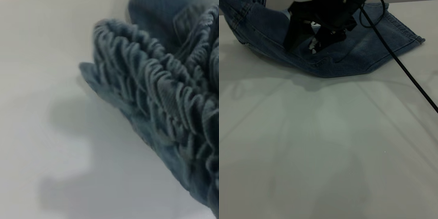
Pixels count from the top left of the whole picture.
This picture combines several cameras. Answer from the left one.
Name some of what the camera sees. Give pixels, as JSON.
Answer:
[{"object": "ruched waistband", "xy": [203, 106]}]

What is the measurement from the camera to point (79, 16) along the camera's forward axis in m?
0.327

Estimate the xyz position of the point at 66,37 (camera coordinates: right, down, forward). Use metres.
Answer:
(-0.037, -0.063, 0.324)

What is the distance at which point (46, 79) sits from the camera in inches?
12.53

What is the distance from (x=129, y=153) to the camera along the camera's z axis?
31.0cm

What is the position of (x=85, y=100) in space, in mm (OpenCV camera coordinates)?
(-21, -8, 316)

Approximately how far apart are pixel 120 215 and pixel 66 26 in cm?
17.0

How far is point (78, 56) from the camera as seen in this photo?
0.322 m

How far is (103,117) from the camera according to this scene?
0.314m

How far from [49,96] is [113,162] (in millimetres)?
79

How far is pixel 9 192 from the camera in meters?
0.305

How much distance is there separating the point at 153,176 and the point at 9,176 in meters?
0.120

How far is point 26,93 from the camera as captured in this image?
1.038ft

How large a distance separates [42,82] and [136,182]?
0.384 ft

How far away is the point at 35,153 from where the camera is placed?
1.013ft
